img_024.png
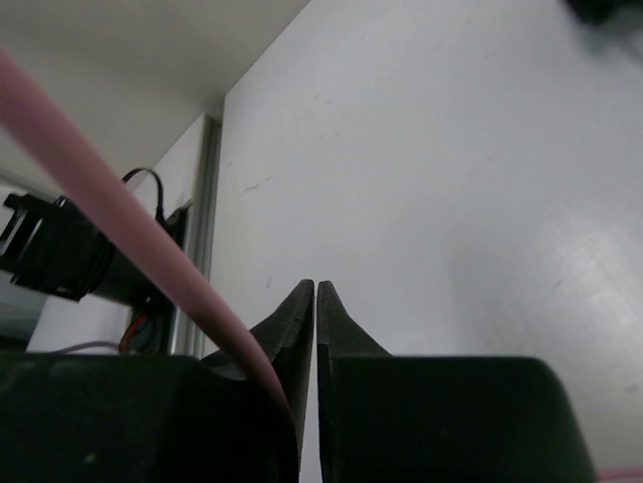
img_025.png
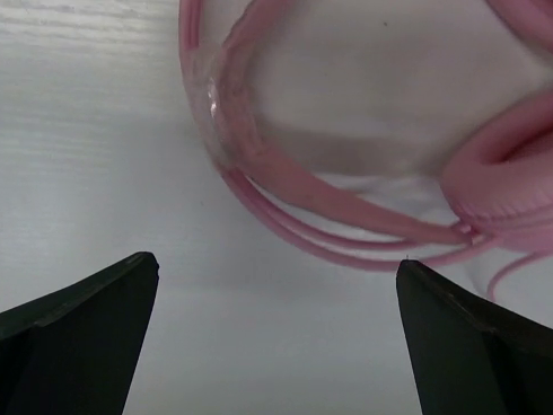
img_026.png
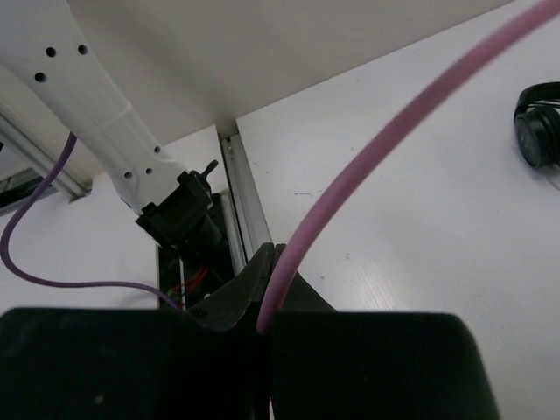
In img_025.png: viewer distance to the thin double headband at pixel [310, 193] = 19cm.
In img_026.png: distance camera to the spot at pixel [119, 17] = 51cm.
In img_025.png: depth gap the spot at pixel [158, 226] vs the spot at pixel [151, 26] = 3cm.
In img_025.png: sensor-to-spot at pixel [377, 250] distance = 26cm.
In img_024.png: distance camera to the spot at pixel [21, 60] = 51cm.
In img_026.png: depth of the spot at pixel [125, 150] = 30cm.
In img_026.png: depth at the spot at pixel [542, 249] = 35cm.
